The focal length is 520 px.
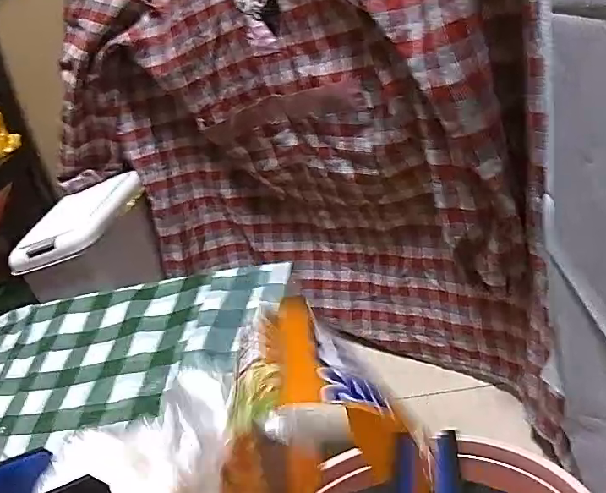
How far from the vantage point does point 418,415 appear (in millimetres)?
696

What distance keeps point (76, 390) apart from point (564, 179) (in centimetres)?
45.6

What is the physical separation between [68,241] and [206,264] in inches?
11.11

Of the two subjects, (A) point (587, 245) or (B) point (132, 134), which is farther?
(B) point (132, 134)

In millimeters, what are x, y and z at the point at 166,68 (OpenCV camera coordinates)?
(-217, -272, 744)

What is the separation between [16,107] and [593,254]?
0.968 meters

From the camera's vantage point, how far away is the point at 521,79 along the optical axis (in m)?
0.413

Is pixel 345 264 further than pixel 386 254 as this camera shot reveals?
Yes

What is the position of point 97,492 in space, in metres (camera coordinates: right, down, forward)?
(-0.072, 0.076, 0.148)

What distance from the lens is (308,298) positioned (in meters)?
0.891

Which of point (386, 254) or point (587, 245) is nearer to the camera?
point (587, 245)

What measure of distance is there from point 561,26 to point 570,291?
19.4 cm

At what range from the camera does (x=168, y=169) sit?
87.1 cm

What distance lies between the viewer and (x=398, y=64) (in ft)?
1.579

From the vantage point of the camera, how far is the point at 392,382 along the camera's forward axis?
0.762 meters

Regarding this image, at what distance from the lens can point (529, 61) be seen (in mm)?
395

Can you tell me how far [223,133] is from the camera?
0.748 m
